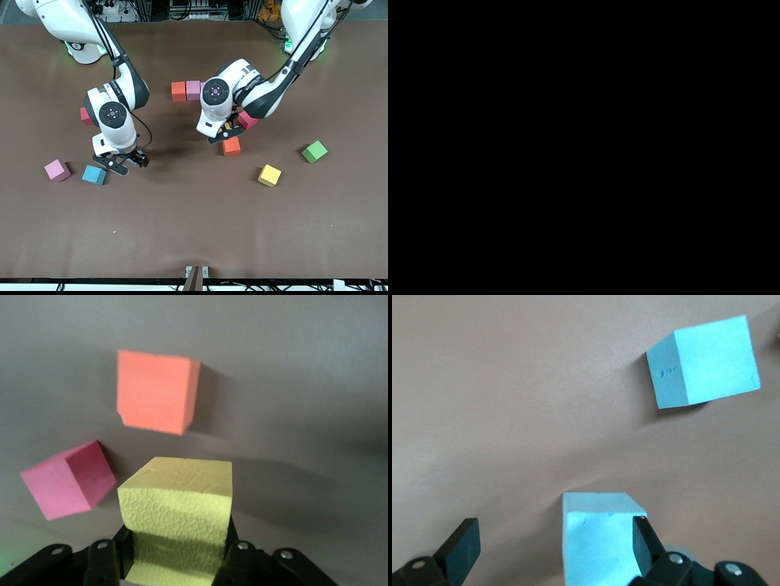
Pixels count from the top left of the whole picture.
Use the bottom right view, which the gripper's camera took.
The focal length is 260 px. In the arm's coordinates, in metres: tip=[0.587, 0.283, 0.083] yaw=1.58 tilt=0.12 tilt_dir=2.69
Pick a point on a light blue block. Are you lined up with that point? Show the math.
Light blue block: pixel (596, 539)
Spot straight below the gripper: (557, 486)
Offset right in the image ≈ 0.029 m
Offset up in the image ≈ -0.027 m
Image right, in the arm's axes = (cos(yaw), sin(yaw)) = (cos(1.58), sin(1.58)) = (-0.009, 1.000)
Image up, in the arm's axes = (-sin(yaw), cos(yaw)) = (-1.000, -0.009)
Move = offset right × image right + offset up × image up = 0.029 × (-0.009, 1.000) + (-0.027) × (-1.000, -0.009) = (0.027, 0.029) m
New position = tip + move = (0.587, 0.283) + (0.027, 0.029) = (0.614, 0.312) m
Distance to move = √(0.027² + 0.029²) = 0.040 m
Lined up (within 0.02 m)? 0.040 ≥ 0.02, so no
